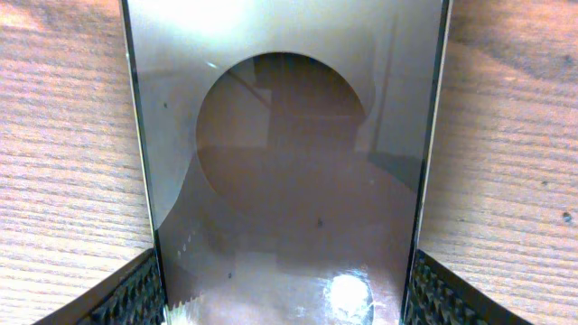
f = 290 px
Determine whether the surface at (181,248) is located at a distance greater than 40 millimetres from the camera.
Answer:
yep
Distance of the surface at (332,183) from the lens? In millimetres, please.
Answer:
80 millimetres
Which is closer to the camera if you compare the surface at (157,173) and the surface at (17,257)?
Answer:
the surface at (157,173)
